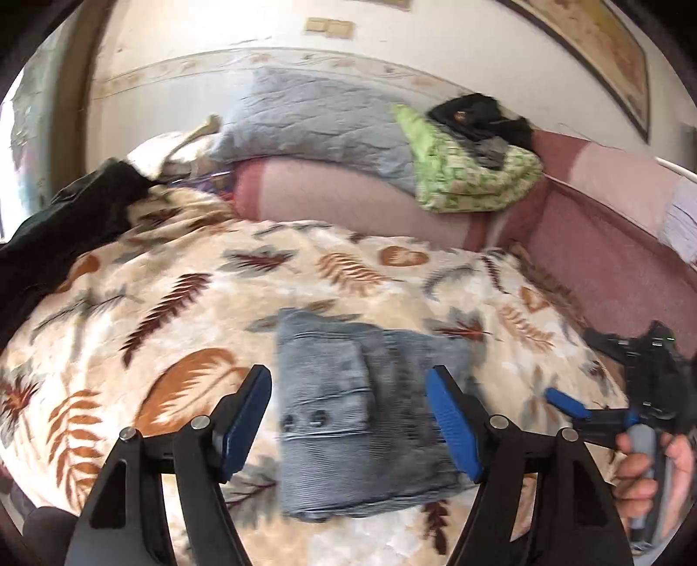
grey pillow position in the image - x=314, y=126
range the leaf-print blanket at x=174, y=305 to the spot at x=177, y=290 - 1.5in
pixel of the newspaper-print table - not in this picture
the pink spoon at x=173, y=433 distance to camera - not in view
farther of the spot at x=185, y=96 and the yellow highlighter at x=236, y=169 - no yellow highlighter in this image
